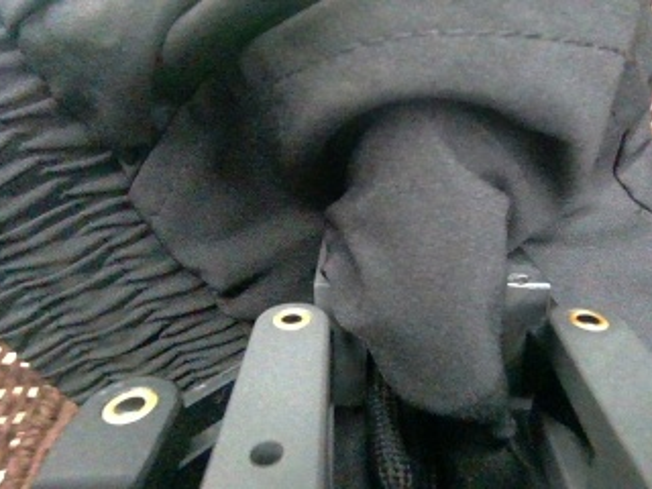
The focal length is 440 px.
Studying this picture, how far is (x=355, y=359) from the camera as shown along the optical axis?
80mm

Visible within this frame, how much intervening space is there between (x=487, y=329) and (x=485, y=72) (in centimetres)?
4.1

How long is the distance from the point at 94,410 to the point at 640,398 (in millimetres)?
71

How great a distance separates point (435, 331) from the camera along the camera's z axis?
2.63 inches

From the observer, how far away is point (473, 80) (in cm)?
6.8

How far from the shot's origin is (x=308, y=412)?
0.055m

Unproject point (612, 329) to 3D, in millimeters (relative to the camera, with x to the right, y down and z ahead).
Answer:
(46, 14, 66)

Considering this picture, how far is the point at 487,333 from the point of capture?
0.214 ft

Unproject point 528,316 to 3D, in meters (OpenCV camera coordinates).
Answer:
(0.035, 0.013, 0.074)

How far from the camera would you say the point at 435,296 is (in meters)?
0.067

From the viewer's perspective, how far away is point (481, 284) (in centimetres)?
6.5

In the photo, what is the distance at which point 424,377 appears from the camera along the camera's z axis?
6.8 centimetres

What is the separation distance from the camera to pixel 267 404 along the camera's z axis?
57 millimetres

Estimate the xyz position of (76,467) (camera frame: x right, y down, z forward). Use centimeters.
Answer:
(-2.8, 2.5, 5.2)
